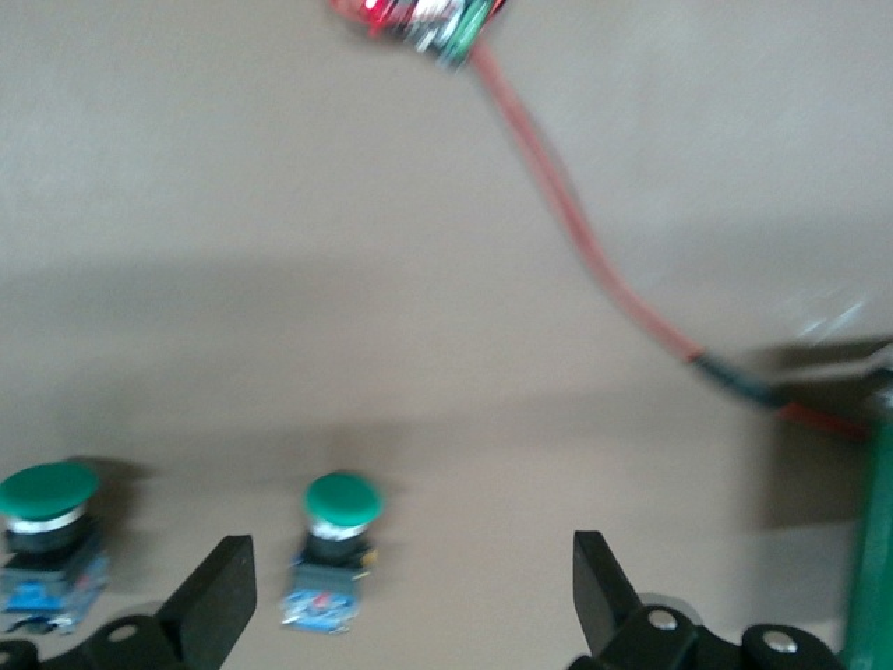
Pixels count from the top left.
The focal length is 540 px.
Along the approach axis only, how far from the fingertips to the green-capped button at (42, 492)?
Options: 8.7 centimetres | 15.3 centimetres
8.7 centimetres
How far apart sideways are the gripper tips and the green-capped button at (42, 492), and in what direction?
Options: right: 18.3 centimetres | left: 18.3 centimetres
left: 18.3 centimetres
